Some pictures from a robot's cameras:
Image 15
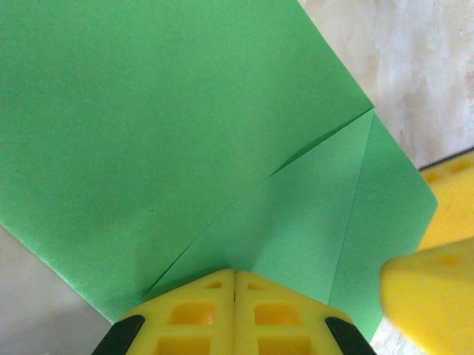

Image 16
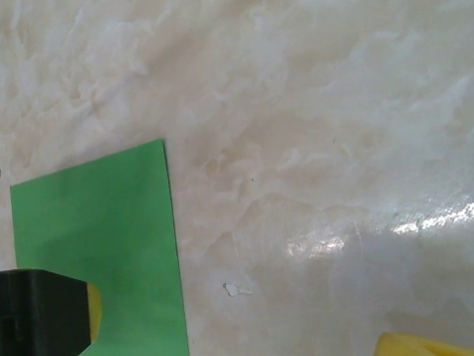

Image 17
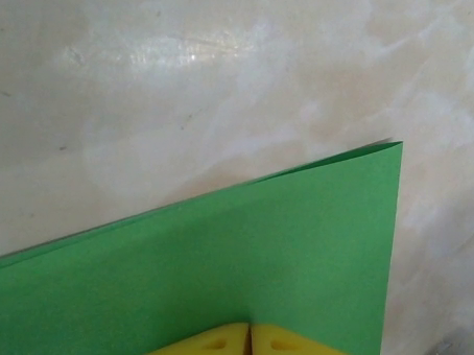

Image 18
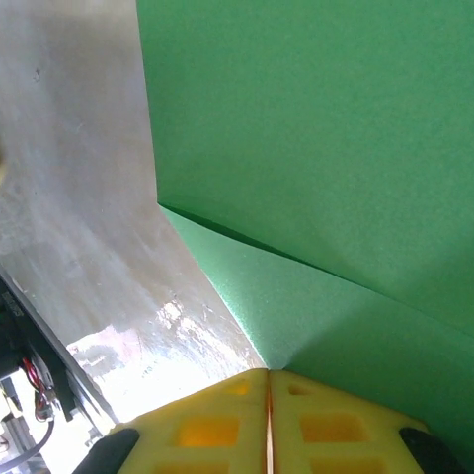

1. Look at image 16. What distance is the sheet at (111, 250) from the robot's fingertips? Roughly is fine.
19 cm
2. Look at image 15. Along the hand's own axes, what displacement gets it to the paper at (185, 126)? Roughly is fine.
left 1 cm, up 5 cm, forward 1 cm
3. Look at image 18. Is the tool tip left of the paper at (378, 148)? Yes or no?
yes
